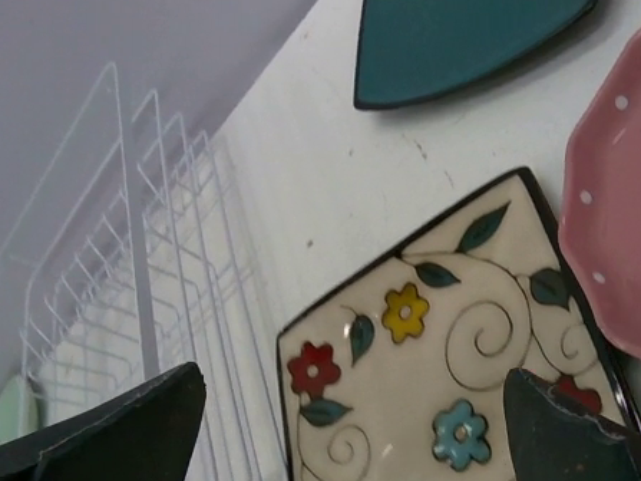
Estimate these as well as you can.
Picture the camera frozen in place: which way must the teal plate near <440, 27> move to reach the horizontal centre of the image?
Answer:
left
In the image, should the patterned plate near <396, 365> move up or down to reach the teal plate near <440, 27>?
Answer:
up
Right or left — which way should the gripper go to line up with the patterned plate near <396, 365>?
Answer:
right
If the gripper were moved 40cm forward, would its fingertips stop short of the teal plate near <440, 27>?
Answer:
no
